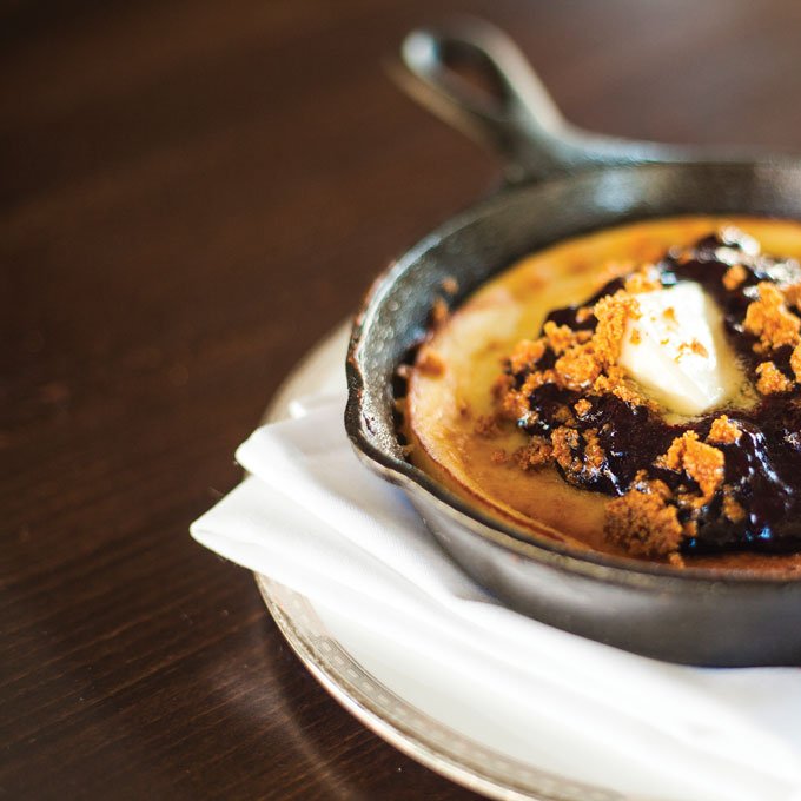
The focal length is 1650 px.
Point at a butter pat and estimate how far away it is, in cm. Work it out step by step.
Pixel: (676, 349)
Edges: (663, 290), (693, 414)
Size in the image = sqrt((693 - 663)**2 + (414 - 290)**2) = 128 px
True size ~ 2.5 cm
Depth = focal length * true size / size in the image = 1650 * 2.5 / 128 = 32.2 cm
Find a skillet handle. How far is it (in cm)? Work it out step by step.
Pixel: (503, 104)
Edges: (403, 44), (676, 159)
Size in the image = sqrt((676 - 403)**2 + (159 - 44)**2) = 296 px
True size ~ 7.3 cm
Depth = focal length * true size / size in the image = 1650 * 7.3 / 296 = 40.7 cm
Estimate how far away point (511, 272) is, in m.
0.381
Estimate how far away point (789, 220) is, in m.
0.395
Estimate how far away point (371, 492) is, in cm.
32.2
